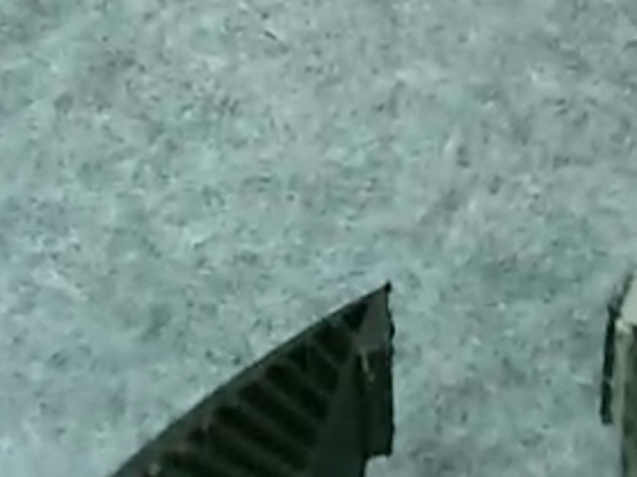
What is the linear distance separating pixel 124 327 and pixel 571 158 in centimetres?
6.2

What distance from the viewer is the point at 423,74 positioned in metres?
0.13

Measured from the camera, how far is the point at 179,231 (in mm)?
138

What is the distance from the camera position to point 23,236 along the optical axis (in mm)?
144

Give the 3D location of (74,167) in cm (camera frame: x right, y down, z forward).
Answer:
(-3.2, -1.0, 14.2)

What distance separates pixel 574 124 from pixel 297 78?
0.04m

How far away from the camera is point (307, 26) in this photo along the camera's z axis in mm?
134

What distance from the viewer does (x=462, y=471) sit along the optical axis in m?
0.13

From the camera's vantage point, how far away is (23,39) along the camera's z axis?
0.14 metres

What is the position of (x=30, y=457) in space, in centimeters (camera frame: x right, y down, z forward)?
(-3.7, 2.8, 14.3)

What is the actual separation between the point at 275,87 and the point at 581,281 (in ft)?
0.15

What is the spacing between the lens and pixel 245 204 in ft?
0.45

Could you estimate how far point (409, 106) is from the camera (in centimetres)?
13.1

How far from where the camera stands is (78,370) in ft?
0.46

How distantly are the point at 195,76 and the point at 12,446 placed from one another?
54 mm

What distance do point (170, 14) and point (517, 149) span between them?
5.0cm

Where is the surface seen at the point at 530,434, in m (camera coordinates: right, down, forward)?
(0.026, 0.024, 0.126)
